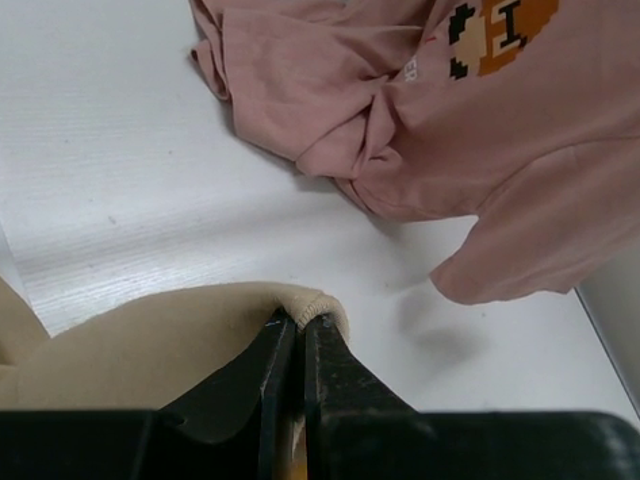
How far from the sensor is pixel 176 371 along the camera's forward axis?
0.175 meters

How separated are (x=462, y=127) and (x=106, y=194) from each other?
0.309m

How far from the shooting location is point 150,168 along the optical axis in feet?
1.344

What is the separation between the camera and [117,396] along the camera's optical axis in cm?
18.3

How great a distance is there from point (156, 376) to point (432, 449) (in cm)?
16.2

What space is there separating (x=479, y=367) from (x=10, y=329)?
40.5 cm

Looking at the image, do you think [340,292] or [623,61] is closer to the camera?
[623,61]

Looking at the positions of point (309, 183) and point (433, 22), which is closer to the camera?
point (309, 183)

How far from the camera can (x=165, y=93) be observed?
0.444 metres

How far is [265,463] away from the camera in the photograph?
0.076m

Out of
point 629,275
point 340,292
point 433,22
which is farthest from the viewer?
point 629,275

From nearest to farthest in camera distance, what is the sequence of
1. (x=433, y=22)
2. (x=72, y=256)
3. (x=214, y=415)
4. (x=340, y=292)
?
(x=214, y=415) < (x=72, y=256) < (x=340, y=292) < (x=433, y=22)

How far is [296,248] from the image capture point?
45.3 cm

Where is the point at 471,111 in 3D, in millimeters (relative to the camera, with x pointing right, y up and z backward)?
(136, 115, -478)

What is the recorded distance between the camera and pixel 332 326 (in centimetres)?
12.7

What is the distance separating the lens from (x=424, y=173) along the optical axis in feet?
1.648

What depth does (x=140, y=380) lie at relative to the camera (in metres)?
0.179

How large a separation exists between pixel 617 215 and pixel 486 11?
24.8 centimetres

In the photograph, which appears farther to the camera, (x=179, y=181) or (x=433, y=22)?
(x=433, y=22)

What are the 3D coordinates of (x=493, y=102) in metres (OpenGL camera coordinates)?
(0.149, 0.119, -0.459)

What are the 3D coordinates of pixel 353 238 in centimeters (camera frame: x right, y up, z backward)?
(3.1, 0.1, -49.1)

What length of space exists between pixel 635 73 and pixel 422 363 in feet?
0.923

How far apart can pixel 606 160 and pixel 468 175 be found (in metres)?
0.122
